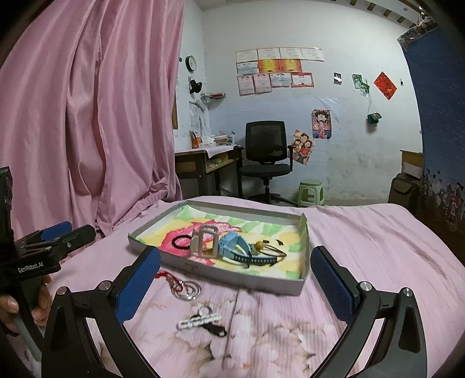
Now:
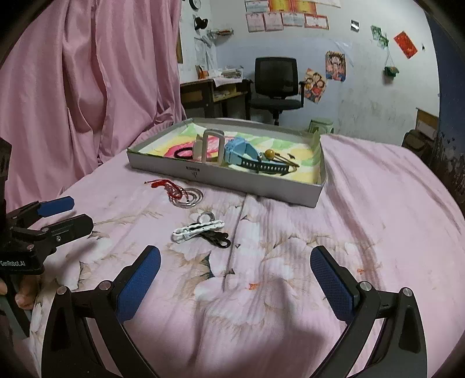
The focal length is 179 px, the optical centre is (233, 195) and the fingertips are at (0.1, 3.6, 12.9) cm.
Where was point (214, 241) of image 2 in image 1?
[213, 331]
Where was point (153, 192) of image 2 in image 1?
[156, 283]
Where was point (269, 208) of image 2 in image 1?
[258, 302]
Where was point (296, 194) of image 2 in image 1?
[282, 288]
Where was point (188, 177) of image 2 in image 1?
[186, 269]
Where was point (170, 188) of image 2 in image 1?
[171, 281]
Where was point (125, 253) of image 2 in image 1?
[140, 340]
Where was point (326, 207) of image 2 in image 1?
[310, 293]
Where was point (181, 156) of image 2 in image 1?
[178, 246]
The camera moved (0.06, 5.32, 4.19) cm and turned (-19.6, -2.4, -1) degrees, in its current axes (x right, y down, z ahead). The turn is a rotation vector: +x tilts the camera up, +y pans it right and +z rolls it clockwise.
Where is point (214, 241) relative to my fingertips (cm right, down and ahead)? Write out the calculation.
In image 1: (213, 331)
Lens distortion: too large to triangulate
Estimated depth ≈ 17.9 cm
Right of the camera = (x − centre x) × depth ÷ focal length = (214 − 233) × 17.9 ÷ 179 = -1.9 cm
Down from the camera = (y − centre y) × depth ÷ focal length = (241 − 195) × 17.9 ÷ 179 = 4.6 cm
From the fingertips = (right, down, depth) − fingertips = (-1.9, 4.6, 17.9) − (0.1, 3.6, 12.9) = (-2.0, 1.0, 5.0) cm
Is that point where the fingertips would close? no
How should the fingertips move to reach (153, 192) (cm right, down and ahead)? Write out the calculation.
In image 1: (156, 283)
Lens distortion: too large to triangulate
Estimated depth ≈ 24.4 cm
Right of the camera ≈ -11.7 cm
Down from the camera ≈ -0.6 cm
From the fingertips = (right, down, depth) − fingertips = (-11.7, -0.6, 24.4) − (0.1, 3.6, 12.9) = (-11.8, -4.2, 11.5) cm
Is that point where the fingertips would close? no
